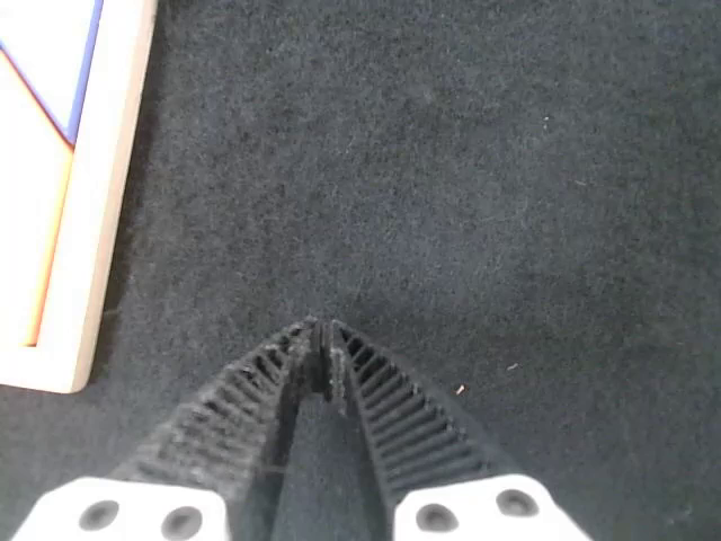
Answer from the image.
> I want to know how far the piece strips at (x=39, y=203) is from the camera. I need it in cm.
Approximately 14.0 centimeters
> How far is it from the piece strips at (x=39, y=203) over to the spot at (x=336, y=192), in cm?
Approximately 8.1 centimeters
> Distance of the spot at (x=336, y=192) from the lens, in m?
Approximately 0.144 meters
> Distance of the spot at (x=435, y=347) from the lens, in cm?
Approximately 14.0 centimeters
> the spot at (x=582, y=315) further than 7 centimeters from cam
Yes
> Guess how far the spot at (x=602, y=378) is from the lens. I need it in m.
Approximately 0.140 meters
